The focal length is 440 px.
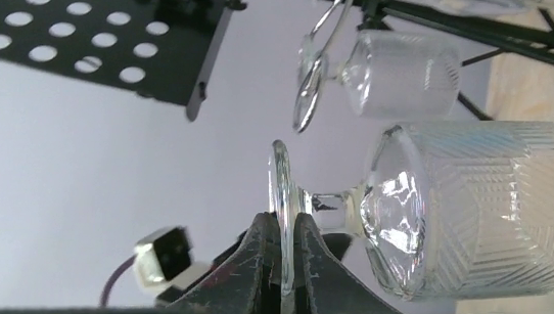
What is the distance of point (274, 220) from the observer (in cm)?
13.1

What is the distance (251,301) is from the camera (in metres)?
0.08

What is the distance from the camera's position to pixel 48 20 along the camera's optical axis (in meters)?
0.47

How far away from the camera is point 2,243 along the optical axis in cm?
78.9

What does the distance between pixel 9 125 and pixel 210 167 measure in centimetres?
36.0

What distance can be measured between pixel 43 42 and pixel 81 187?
400 mm

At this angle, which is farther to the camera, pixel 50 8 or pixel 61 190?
pixel 61 190

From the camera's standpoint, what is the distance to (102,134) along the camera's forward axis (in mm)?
800

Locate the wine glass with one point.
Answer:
(489, 209)

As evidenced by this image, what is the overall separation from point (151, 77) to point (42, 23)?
133 mm

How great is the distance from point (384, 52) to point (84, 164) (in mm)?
633

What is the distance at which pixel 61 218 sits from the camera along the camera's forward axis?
31.17 inches

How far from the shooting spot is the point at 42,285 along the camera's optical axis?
785 mm

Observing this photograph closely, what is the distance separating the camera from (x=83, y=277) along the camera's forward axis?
2.579ft

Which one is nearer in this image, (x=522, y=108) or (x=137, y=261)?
(x=137, y=261)

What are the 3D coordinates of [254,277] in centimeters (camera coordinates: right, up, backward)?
(-0.5, -2.4, -9.0)

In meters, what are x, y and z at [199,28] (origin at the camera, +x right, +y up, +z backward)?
(-0.090, 0.150, -0.522)
